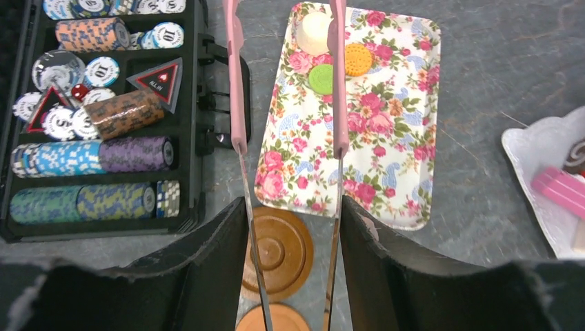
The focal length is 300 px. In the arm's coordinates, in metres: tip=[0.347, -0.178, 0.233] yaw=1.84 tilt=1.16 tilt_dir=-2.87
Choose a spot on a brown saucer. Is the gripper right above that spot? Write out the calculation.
Brown saucer: pixel (285, 241)
Spot straight below the gripper: (296, 231)
Offset right in the picture ≈ -0.014 m
Offset up in the picture ≈ -0.012 m
Picture right, in the arm's axes = (cos(yaw), sin(yaw)) = (cos(1.84), sin(1.84)) = (-0.266, 0.964)
Picture up, in the arm's axes = (-sin(yaw), cos(yaw)) = (-0.964, -0.266)
Move = offset right · picture right + offset up · picture up = -0.014 · (-0.266, 0.964) + (-0.012) · (-0.964, -0.266) = (0.015, -0.010) m
Goal = tip + move = (0.347, -0.178) + (0.015, -0.010) = (0.362, -0.188) m
Distance to move = √(0.015² + (-0.010)²) = 0.018 m
Lined up (within 0.02 m)? 0.018 < 0.02, so yes
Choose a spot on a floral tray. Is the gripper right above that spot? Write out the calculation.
Floral tray: pixel (388, 161)
Spot straight below the gripper: (296, 231)
Offset right in the picture ≈ 0.118 m
Offset up in the picture ≈ 0.086 m
Picture right, in the arm's axes = (cos(yaw), sin(yaw)) = (cos(1.84), sin(1.84)) = (-0.266, 0.964)
Picture up, in the arm's axes = (-sin(yaw), cos(yaw)) = (-0.964, -0.266)
Move = offset right · picture right + offset up · picture up = 0.118 · (-0.266, 0.964) + 0.086 · (-0.964, -0.266) = (-0.114, 0.091) m
Goal = tip + move = (0.347, -0.178) + (-0.114, 0.091) = (0.233, -0.087) m
Distance to move = √((-0.114)² + 0.091²) = 0.146 m
Lined up (within 0.02 m)? 0.146 ≥ 0.02, so no
